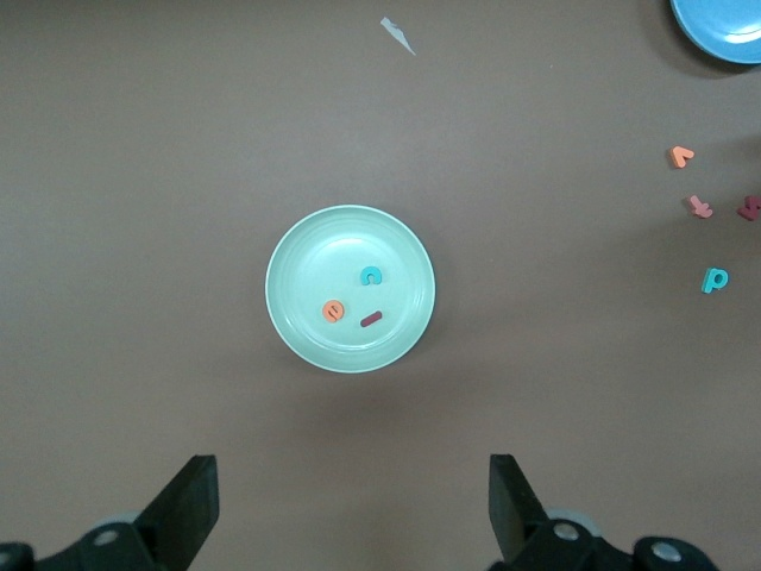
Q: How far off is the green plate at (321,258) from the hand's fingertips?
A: Around 40.2 cm.
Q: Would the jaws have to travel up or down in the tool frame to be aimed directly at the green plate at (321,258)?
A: Up.
